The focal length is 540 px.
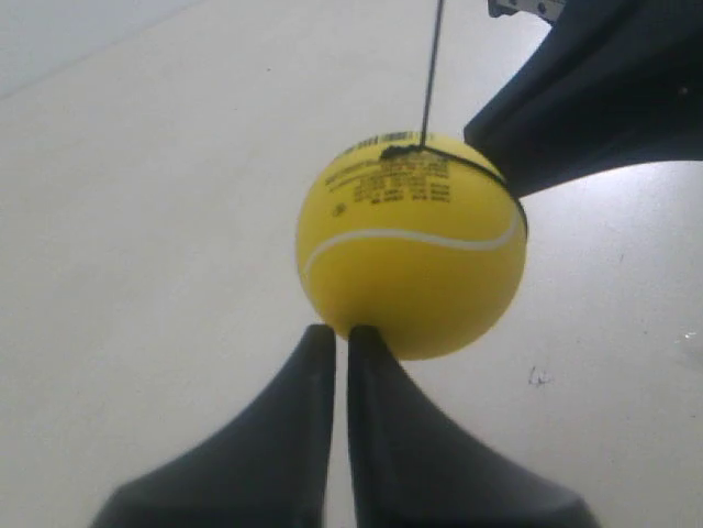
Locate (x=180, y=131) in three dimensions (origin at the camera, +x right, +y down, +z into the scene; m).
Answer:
(-0.134, -0.086, 0.430)

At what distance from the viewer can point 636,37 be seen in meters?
0.119

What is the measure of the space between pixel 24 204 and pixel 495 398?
1.057 ft

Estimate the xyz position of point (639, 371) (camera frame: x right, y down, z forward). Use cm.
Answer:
(13.4, 6.1, 25.2)

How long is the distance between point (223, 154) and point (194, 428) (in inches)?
8.73

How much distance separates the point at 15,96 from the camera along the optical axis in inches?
19.02

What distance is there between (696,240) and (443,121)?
0.193 metres

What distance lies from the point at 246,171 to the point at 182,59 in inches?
8.34

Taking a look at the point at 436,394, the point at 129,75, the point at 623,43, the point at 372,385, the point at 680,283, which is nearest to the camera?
the point at 372,385

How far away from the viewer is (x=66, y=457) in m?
0.231

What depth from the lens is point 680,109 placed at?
0.402 feet

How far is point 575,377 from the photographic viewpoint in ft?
0.824

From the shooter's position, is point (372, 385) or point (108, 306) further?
point (108, 306)

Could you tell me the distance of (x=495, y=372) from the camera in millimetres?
255

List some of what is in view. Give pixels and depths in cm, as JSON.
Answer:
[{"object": "ball", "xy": [412, 248], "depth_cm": 11.5}]

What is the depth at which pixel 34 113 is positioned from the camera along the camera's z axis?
1.503 ft

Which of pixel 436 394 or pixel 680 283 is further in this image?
pixel 680 283

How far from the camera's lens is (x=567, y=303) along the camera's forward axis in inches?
11.20
